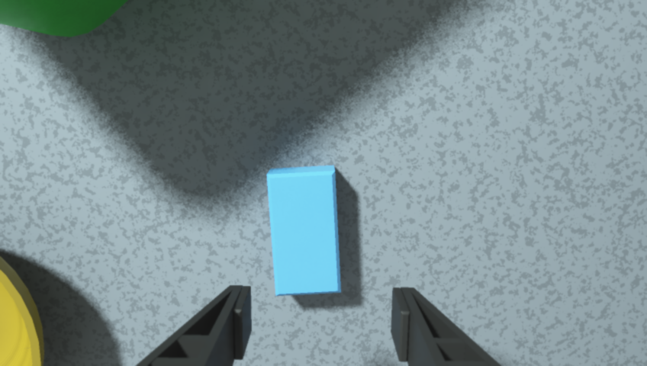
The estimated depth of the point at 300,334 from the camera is 20 centimeters.
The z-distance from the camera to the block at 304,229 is 18 centimeters.
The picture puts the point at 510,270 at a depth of 20 centimeters.
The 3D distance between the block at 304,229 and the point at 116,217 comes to 8 centimeters.
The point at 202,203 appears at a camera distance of 19 centimeters.
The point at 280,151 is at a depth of 19 centimeters.
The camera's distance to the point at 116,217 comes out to 20 centimeters.
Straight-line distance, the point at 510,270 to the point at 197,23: 16 centimeters.
